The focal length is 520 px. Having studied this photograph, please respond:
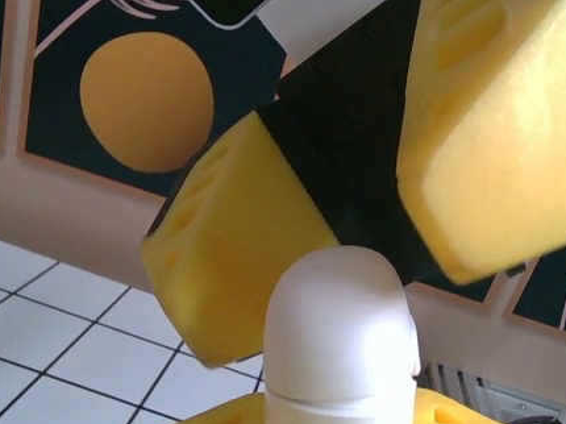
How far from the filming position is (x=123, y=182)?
72.4 cm

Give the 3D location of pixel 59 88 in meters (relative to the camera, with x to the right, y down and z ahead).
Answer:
(-0.287, -0.158, 0.698)

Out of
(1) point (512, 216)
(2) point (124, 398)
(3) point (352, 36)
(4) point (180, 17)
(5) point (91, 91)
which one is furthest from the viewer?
(5) point (91, 91)

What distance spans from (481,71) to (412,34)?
0.07 metres

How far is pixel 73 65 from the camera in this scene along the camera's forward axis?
68.6cm

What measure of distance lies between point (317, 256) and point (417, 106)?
2.5 cm

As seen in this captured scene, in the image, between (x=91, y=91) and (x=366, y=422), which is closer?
(x=366, y=422)

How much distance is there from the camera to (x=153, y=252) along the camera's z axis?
10.4 centimetres

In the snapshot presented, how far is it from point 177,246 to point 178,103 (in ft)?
2.01

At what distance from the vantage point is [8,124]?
72.4 cm

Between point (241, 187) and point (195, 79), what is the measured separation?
59.2 centimetres

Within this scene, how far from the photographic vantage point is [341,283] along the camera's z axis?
68 millimetres

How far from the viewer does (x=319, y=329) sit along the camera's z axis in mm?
64

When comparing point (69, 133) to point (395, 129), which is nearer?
point (395, 129)

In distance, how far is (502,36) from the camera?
6.4 centimetres

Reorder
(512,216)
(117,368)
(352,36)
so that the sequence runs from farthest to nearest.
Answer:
1. (117,368)
2. (352,36)
3. (512,216)

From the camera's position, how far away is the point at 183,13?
646 millimetres

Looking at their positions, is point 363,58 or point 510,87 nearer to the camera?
point 510,87

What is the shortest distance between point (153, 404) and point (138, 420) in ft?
0.09

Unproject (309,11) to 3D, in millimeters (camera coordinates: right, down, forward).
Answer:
(7, -52, 136)

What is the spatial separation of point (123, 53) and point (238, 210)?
0.63m

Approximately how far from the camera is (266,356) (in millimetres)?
69

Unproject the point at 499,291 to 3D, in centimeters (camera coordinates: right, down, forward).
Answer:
(29.3, 10.8, 68.2)
